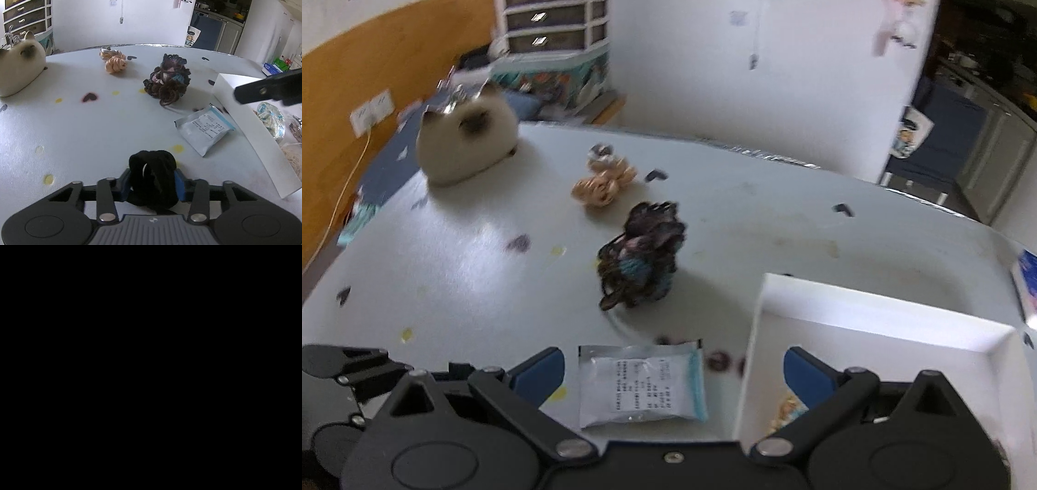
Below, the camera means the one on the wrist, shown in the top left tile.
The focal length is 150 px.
### Quick sanity check: the black scrunchie seen at (153, 176) more than 17 cm out from the camera? Return JSON.
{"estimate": false}

### Quick sanity check: the spot at pixel (182, 11) more than 200 cm out from the camera? Return JSON.
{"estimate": false}

### Quick sanity check: the spot at pixel (76, 199) more than 10 cm out from the camera? Return JSON.
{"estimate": false}

### Quick sanity check: the spot at pixel (210, 182) more than 7.7 cm out from the camera? Return JSON.
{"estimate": true}

